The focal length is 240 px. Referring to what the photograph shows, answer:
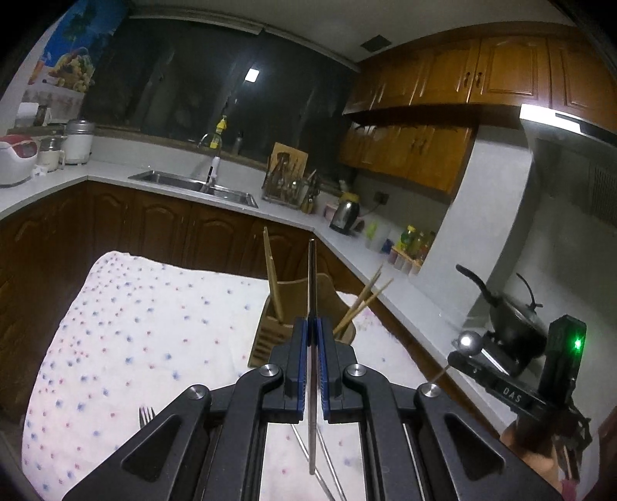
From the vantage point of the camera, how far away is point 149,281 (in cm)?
44.6

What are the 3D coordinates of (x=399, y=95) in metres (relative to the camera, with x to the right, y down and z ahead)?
(0.577, -1.079, 1.210)

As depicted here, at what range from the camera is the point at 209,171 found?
1.46m

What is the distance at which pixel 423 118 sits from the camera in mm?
1182

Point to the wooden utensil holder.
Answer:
(293, 304)

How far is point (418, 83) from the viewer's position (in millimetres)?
1069

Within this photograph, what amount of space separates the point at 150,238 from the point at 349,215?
1.27 m

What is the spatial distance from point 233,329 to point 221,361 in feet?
0.28

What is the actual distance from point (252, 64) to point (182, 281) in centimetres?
183.6

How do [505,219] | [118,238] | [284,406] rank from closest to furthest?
[284,406]
[505,219]
[118,238]

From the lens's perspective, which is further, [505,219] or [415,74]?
[415,74]

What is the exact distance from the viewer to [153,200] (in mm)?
1063

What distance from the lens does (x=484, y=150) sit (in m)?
0.89

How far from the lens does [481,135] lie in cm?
90.0

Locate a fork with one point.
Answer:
(145,416)

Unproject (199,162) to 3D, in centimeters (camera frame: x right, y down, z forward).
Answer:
(-80.0, -71.6, 149.3)

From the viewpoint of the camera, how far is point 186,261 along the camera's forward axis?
125.9 centimetres

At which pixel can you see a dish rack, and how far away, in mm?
[287, 185], 1707 mm

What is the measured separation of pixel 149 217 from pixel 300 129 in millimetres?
1359

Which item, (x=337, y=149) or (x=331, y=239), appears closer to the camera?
(x=331, y=239)

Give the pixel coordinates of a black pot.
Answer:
(509, 312)

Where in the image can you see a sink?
(193,185)

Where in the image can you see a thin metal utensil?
[312,277]
